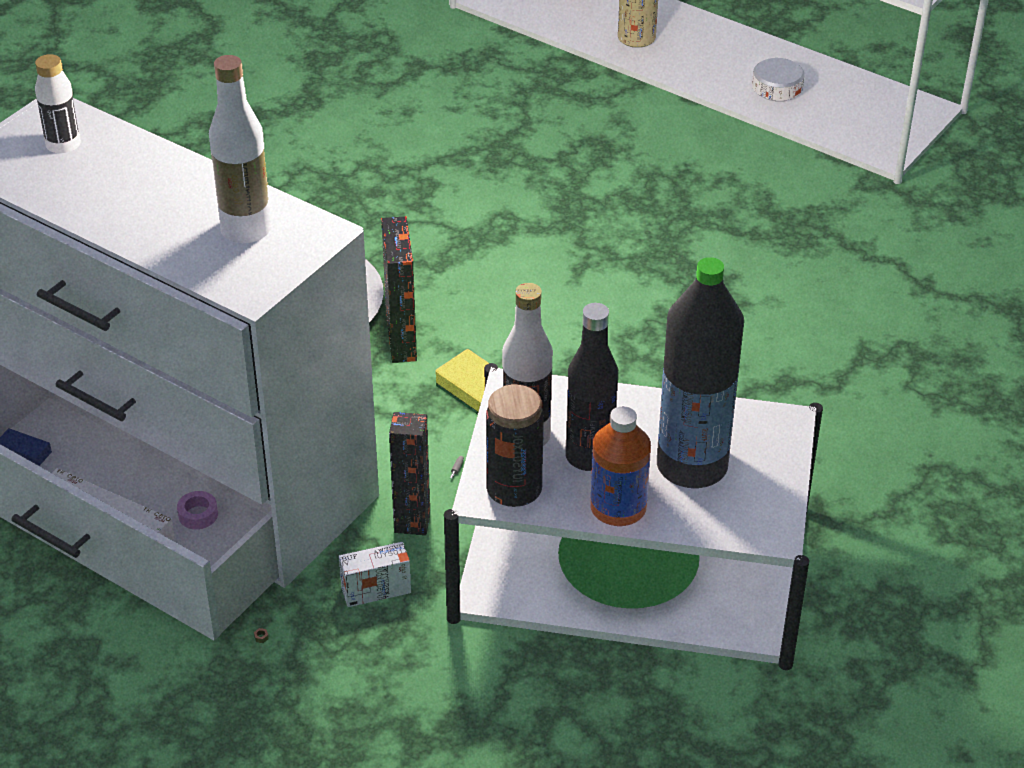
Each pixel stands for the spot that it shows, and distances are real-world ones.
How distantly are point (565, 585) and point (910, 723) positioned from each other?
0.457 meters

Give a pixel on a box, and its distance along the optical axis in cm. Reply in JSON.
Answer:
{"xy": [410, 473], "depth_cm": 252.4}

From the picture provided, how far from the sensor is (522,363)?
235.2cm

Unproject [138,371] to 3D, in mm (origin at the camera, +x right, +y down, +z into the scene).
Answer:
(-452, -15, 2414)

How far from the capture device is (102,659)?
2.448m

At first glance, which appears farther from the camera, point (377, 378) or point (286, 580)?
point (377, 378)

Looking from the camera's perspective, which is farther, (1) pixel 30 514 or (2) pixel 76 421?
(2) pixel 76 421

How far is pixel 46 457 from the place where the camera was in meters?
2.687

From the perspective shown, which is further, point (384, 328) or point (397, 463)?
point (384, 328)

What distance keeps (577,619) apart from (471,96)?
1.159 meters

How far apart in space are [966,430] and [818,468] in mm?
225

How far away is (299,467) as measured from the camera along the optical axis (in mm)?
2443

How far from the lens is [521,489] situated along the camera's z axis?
2351mm

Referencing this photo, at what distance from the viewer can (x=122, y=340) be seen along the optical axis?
2.394 metres

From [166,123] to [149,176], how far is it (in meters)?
0.874

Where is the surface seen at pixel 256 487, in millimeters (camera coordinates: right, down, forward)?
(-309, 125, 2409)

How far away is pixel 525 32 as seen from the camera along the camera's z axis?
346.3cm

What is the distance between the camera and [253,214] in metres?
2.306
